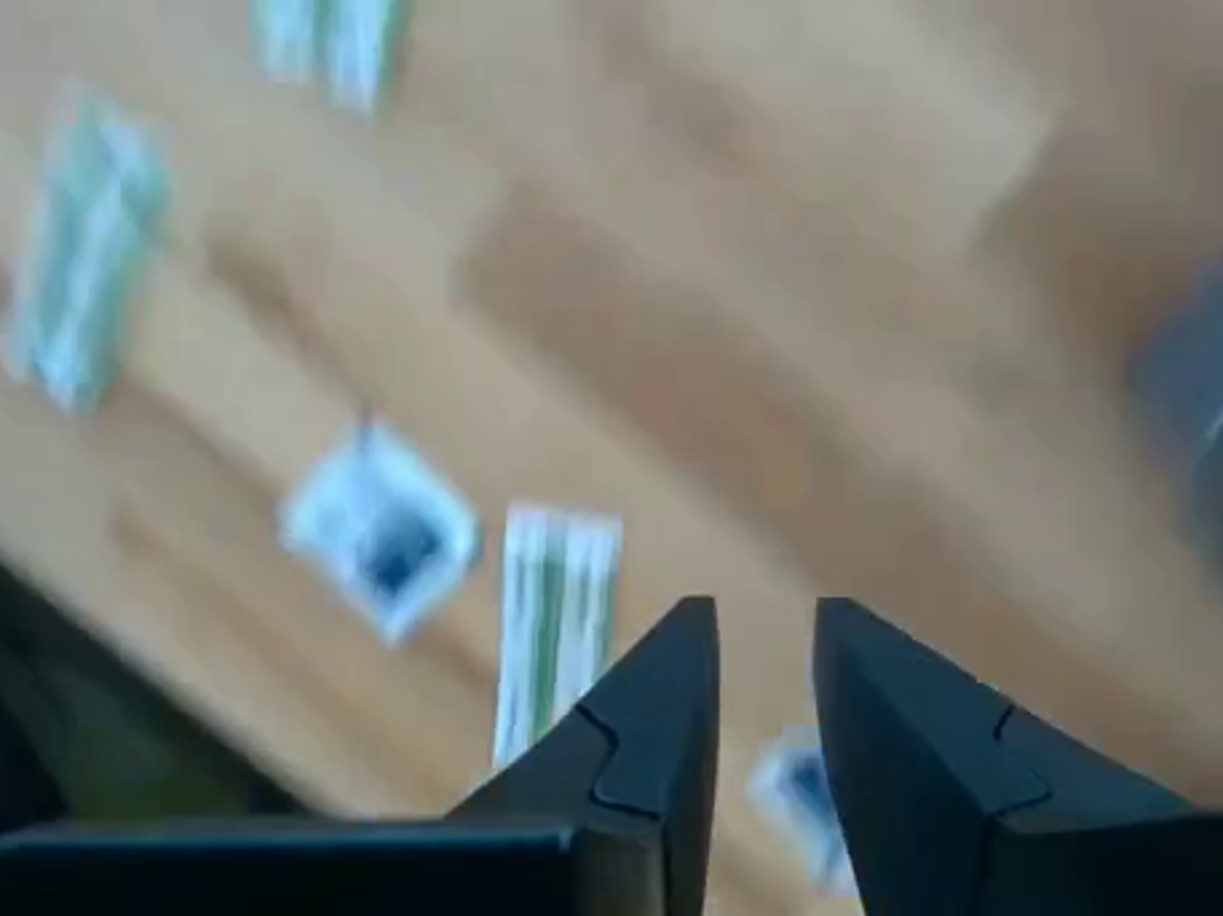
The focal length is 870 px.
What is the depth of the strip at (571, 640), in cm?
29.3
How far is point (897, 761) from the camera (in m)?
0.07
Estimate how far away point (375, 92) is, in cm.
23.2
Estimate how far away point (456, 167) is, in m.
0.24
